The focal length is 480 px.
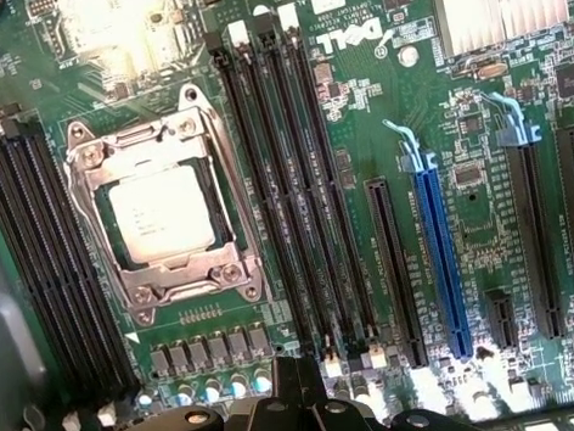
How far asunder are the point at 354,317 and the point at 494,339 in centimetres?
6.5

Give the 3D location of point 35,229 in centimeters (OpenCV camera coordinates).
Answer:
(-12.2, 0.7, 22.4)

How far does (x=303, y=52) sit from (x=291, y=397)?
5.53 inches

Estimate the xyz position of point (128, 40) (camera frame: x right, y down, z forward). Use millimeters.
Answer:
(-69, -76, 208)

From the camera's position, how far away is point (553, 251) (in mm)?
217

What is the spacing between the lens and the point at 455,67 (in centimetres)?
20.6

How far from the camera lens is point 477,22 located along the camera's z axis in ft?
0.632

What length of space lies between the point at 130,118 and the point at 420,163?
0.127 metres

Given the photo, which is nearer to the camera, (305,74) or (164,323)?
(305,74)

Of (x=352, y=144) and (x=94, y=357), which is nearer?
(x=352, y=144)

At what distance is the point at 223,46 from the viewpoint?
0.191 meters

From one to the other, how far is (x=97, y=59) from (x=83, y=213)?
0.070 m

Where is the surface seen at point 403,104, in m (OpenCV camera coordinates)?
(0.049, -0.047, 0.209)

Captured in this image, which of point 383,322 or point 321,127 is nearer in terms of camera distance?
point 321,127

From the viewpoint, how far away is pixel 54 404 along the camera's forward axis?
24.1 centimetres

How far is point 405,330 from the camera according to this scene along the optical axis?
21.8 cm

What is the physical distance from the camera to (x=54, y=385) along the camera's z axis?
0.797 feet

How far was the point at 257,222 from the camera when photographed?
0.220 m

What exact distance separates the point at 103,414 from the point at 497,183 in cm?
21.3

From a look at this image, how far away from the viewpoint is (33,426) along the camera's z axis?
223 mm

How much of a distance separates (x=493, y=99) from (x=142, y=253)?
0.546 ft
